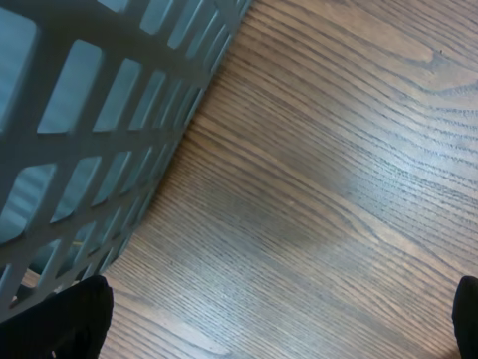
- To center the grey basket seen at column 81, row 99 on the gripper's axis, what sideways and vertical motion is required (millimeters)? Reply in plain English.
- 58 mm to the left and 52 mm up in the gripper's frame.
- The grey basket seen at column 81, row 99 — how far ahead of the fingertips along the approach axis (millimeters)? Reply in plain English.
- Around 26 mm to go.
